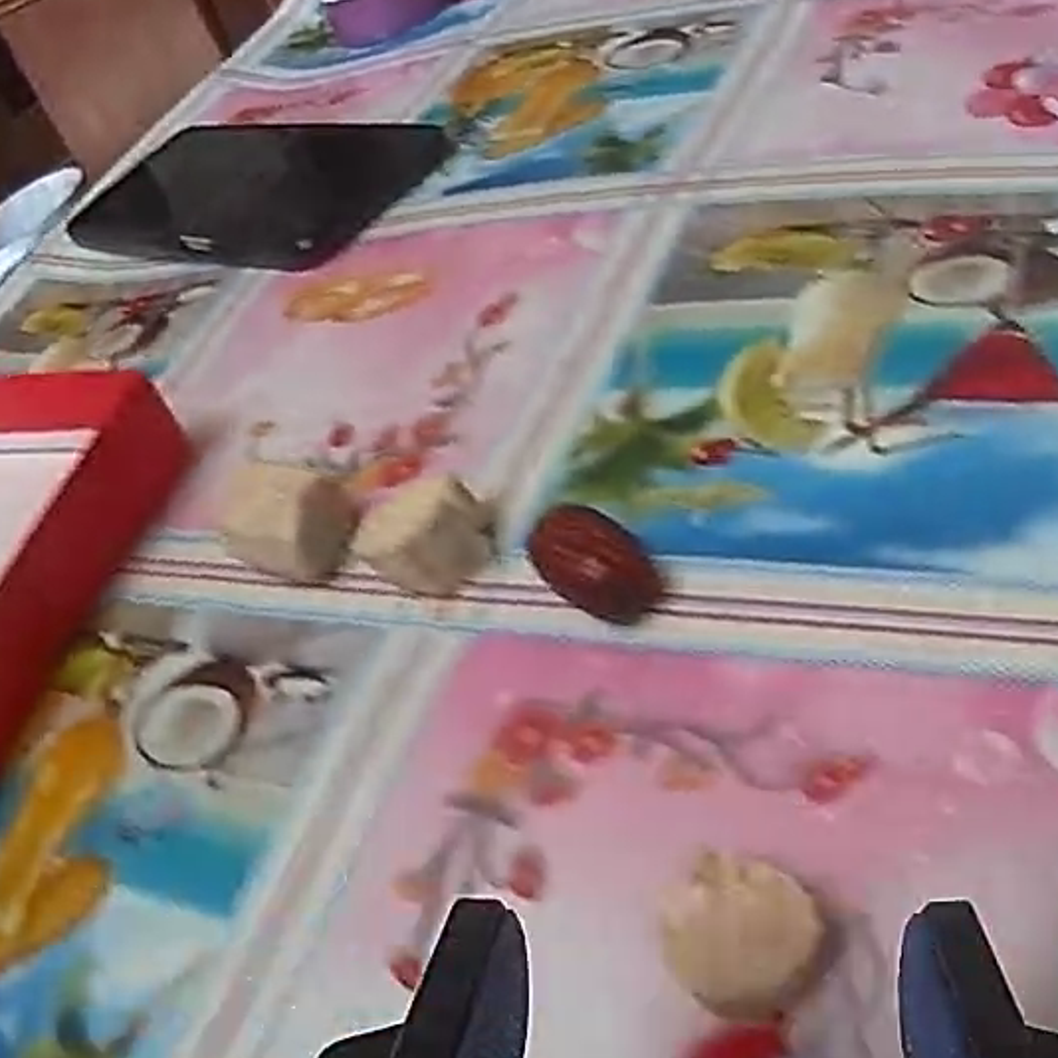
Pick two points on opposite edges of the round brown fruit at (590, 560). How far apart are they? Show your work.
Physical size ≈ 2.8 cm
Edge pixels: (536, 524), (658, 606)
Apparent size = √((658 − 536)² + (606 − 524)²) = 147 px
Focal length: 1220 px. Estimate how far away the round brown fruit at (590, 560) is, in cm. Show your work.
Distance from the camera = focal length × physical size / apparent size = 1220 × 2.8 / 147 = 23.2 cm
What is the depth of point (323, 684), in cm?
24.1
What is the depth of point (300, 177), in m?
0.397
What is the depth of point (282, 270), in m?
0.373
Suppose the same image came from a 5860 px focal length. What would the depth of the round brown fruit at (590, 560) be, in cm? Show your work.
Distance from the camera = focal length × physical size / apparent size = 5860 × 2.8 / 147 = 111.6 cm
